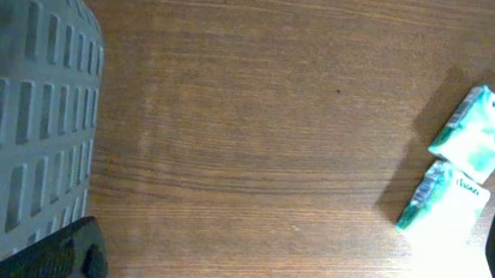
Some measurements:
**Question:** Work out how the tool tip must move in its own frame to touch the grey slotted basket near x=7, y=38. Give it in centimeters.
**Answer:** left: 11.1; up: 2.8; forward: 7.2

